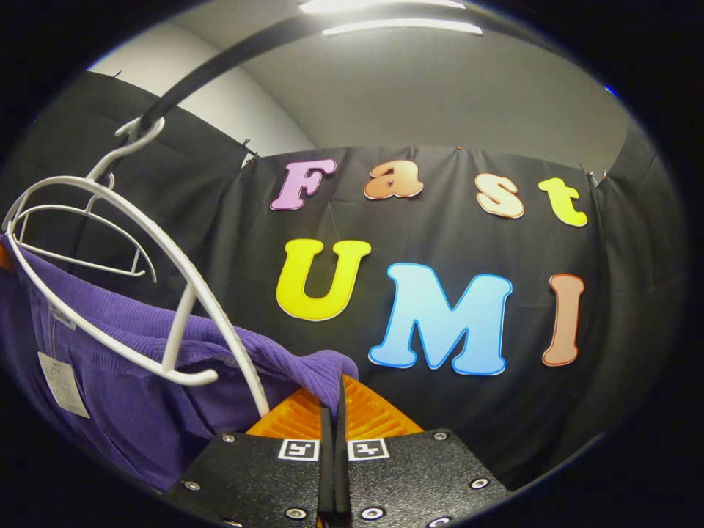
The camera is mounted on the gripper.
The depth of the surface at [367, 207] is 79.1 cm.
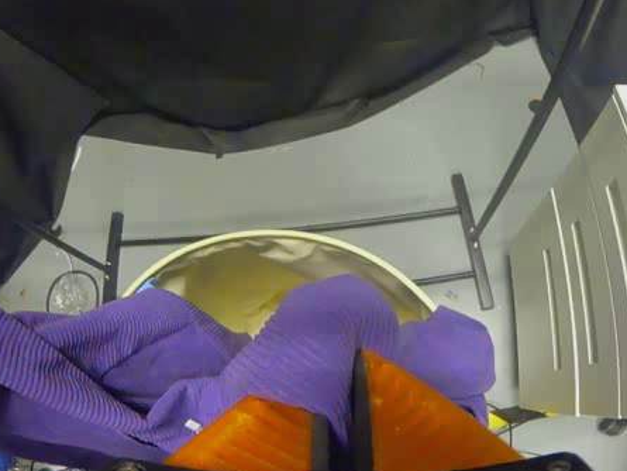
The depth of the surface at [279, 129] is 122.3 cm.
